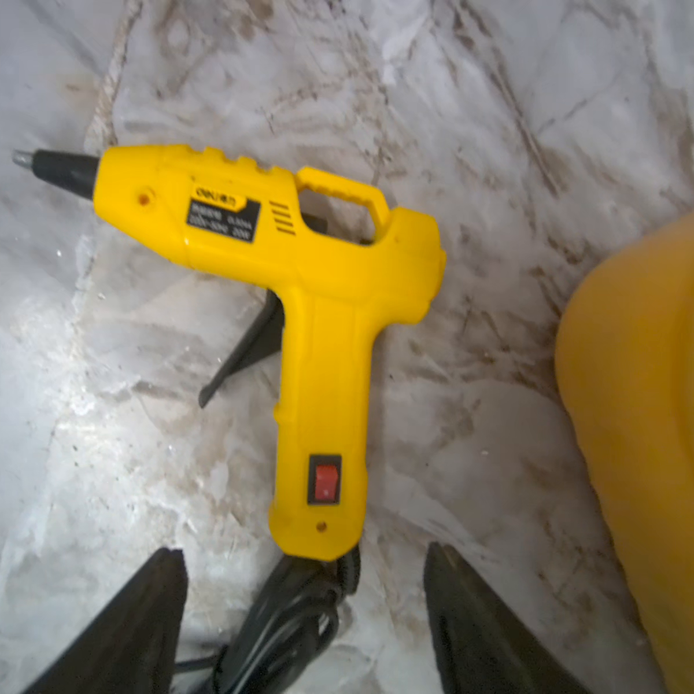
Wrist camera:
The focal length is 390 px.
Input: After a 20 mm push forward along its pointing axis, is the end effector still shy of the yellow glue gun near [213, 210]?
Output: Yes
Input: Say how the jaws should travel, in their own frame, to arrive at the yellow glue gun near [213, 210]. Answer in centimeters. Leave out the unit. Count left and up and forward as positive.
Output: 2.8, 7.0, 5.2
